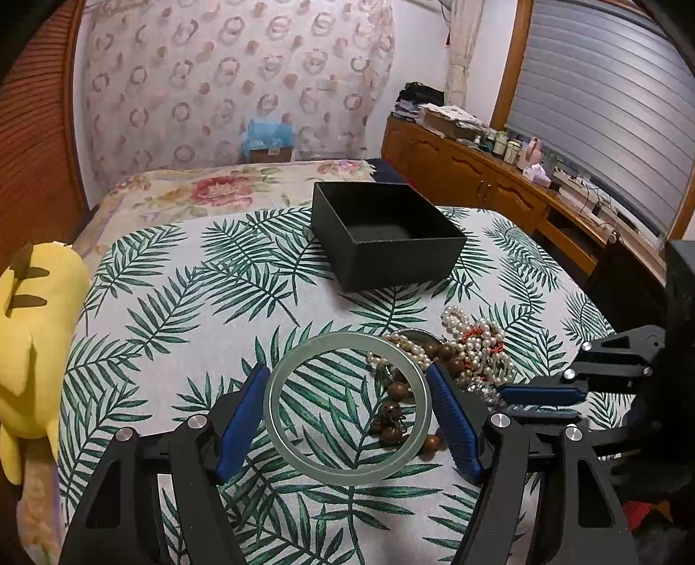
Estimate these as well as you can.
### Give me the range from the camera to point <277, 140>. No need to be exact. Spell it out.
One hundred seventy-five centimetres

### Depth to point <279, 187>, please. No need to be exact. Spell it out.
One hundred nine centimetres

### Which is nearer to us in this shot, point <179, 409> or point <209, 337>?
Point <179, 409>

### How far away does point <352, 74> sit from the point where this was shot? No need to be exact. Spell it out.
One hundred sixty-four centimetres

